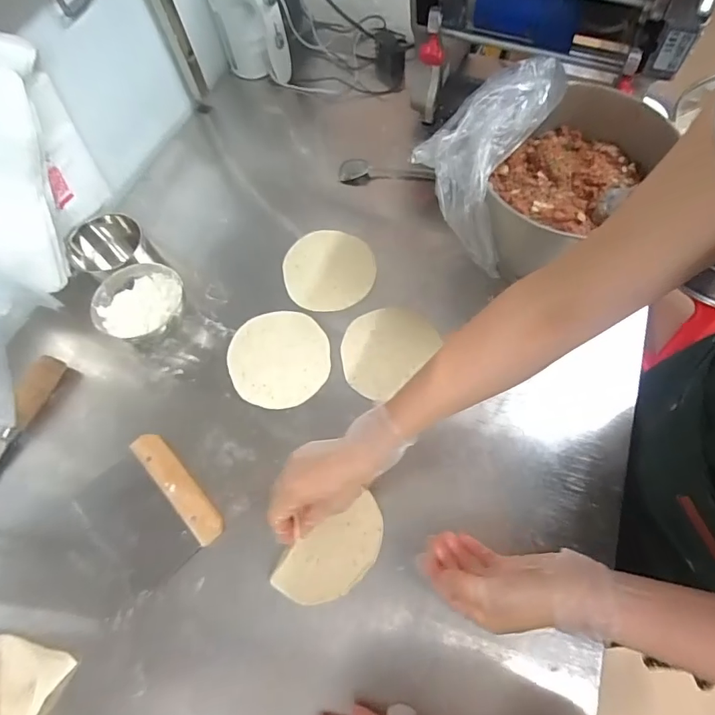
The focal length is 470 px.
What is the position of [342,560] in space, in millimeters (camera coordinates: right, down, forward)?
(-12, 217, 519)

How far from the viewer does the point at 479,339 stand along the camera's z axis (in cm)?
38.8

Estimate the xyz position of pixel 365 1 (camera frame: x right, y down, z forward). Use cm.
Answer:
(1.8, -63.9, 83.4)

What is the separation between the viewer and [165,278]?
0.66 m

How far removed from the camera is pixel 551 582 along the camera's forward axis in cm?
37.4

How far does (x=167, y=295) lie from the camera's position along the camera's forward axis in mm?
659

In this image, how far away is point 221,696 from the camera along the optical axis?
1.600ft

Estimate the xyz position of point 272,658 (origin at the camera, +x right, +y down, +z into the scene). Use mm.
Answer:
(-85, 313, 514)

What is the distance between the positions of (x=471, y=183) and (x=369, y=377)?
263 mm

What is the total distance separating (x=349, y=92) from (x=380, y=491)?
0.70 m

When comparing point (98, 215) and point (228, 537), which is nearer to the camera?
point (228, 537)

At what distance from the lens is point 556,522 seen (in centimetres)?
52.2

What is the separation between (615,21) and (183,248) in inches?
31.46

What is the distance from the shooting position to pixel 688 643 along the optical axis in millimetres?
318

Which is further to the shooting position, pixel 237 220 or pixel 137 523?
pixel 237 220

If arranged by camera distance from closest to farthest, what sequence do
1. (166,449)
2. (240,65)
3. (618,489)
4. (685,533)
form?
(685,533)
(618,489)
(166,449)
(240,65)

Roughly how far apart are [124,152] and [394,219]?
572 millimetres

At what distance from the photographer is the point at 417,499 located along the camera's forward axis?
0.56 metres

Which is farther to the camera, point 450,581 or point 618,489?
point 618,489

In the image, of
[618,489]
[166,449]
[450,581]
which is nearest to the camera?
[450,581]

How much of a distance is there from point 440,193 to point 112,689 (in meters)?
0.60

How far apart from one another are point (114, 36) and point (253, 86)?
0.22 meters

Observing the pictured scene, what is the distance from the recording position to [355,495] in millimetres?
478
